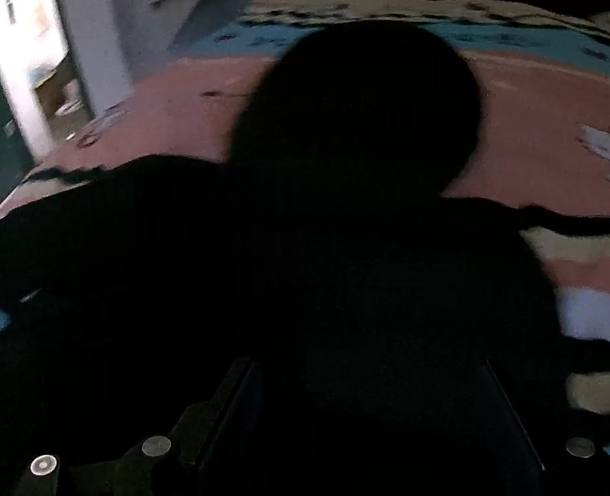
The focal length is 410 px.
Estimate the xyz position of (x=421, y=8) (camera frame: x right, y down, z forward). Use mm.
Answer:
(349, -788, 1130)

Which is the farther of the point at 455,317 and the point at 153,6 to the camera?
the point at 153,6

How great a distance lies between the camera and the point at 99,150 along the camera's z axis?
2.161 feet

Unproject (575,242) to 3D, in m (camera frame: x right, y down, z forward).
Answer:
(0.286, -0.008, 0.367)

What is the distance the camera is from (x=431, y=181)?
42.2 centimetres

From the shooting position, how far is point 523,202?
17.01 inches

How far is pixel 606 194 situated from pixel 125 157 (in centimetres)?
71.2

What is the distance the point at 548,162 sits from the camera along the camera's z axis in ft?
1.60

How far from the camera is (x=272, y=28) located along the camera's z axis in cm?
113.2

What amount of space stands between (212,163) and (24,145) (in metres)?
2.01

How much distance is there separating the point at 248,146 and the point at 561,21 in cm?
113.0

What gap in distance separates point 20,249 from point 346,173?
0.40 metres

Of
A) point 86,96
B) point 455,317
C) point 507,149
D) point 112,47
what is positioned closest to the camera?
point 455,317

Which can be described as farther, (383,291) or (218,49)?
(218,49)

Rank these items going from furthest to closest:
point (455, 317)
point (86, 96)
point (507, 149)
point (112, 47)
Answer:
point (86, 96), point (112, 47), point (507, 149), point (455, 317)

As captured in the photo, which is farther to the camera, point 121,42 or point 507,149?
point 121,42

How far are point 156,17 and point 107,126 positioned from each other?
32.64 inches

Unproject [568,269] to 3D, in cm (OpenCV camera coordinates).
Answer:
(25.7, 2.0, 34.1)

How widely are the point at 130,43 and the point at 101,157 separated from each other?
0.87m

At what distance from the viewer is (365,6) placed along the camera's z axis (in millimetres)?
1174

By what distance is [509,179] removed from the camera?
469 mm

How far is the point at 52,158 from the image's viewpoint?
689mm

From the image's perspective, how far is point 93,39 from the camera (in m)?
1.19
